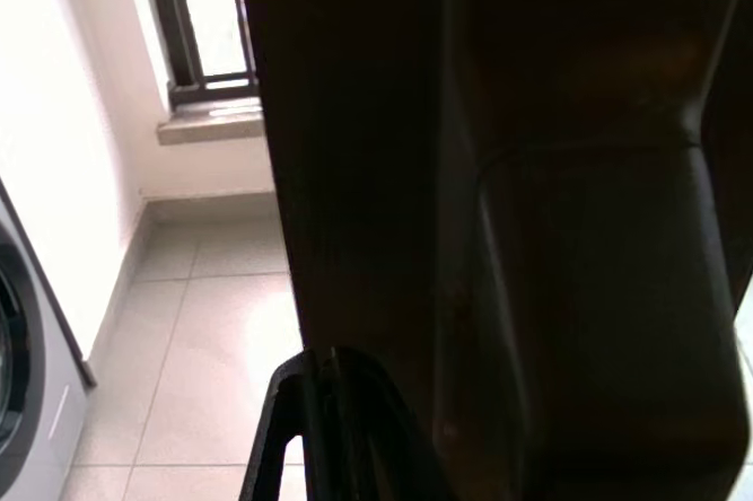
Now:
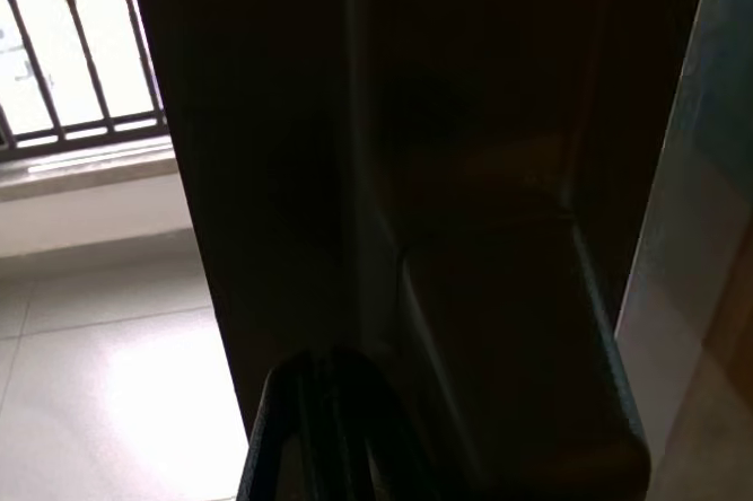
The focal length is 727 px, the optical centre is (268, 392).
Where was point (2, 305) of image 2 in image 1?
[171, 247]
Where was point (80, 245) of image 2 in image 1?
[257, 193]
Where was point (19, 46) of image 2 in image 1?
out of view
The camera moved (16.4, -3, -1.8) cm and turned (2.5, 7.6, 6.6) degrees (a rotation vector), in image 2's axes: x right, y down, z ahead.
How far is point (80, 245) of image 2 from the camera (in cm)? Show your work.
Same point in image 1: (257, 193)
Lens distortion: small
Corrected for the turn = (257, 193) rotated by (-2.5, -7.6, -6.6) degrees = (139, 233)
Parallax in x = 139 - 80 = 59 px
Pixels from centre = 139 - 268 = -129 px
Depth = (focal length * move right - pixels from centre * move ahead) / parallax = (727 * 16.4 - (-129) * (-1.8)) / 59 = (11922.8 - 232.2) / 59 = 11690.6 / 59 = 198.1 cm
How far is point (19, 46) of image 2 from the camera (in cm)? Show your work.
Same point in image 1: out of view, so can't triangulate
Depth by eye ≈ 178.9 cm
